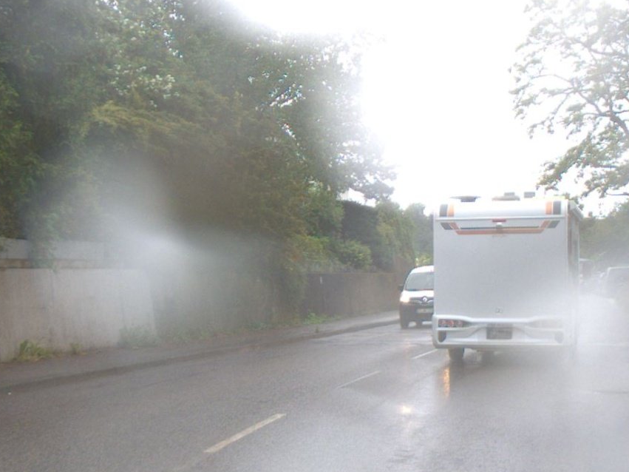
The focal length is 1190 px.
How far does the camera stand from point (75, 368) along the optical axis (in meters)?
18.1

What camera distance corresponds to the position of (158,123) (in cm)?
2607

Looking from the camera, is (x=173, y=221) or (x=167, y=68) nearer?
(x=173, y=221)

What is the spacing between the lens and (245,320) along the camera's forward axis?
3112 centimetres

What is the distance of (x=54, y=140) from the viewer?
1718 cm

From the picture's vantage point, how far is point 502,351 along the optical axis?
62.2 feet

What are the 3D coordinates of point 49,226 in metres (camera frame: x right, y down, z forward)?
(-4.80, -0.17, 21.66)

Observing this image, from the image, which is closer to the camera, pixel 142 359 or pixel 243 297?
pixel 142 359

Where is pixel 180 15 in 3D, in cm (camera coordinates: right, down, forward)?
(-368, -576, 3292)

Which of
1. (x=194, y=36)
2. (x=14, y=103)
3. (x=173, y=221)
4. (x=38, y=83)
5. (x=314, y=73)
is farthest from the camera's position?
(x=194, y=36)

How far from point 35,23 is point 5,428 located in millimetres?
9048

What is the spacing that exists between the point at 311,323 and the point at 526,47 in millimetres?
22276

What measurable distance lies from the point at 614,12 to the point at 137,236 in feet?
93.3

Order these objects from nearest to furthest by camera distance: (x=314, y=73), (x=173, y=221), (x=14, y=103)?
1. (x=14, y=103)
2. (x=173, y=221)
3. (x=314, y=73)

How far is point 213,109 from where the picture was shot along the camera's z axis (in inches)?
1178

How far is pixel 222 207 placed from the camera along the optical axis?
29045mm

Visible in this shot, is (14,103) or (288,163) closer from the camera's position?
(14,103)

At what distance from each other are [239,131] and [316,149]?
2136mm

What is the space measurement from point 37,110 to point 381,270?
33.0 metres

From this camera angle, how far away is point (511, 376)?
62.0 ft

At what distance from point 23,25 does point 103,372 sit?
5.84 meters

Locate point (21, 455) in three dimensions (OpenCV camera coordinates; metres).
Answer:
(-2.47, 1.76, 10.03)

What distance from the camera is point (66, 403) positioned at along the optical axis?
14.1 m
